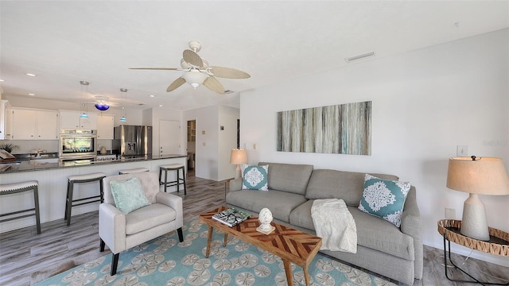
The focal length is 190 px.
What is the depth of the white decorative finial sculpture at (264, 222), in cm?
185.5
